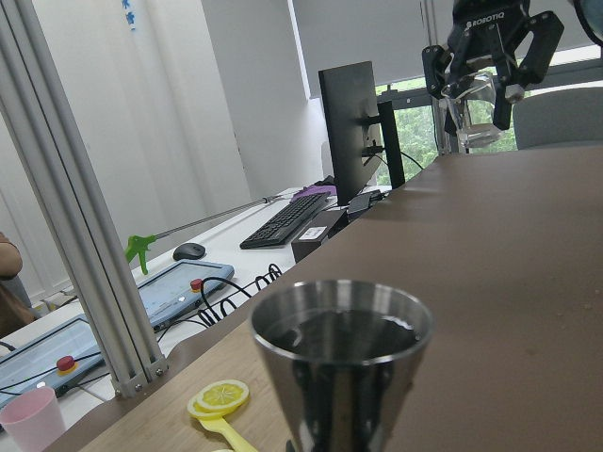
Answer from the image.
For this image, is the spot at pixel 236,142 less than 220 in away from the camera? yes
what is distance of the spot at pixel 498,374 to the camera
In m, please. approximately 0.470 m
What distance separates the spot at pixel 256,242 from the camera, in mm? approximately 1268 mm
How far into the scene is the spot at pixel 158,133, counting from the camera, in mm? approximately 2648 mm
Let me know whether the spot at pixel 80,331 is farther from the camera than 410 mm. yes
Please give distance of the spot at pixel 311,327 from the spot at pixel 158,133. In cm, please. approximately 273.6 cm
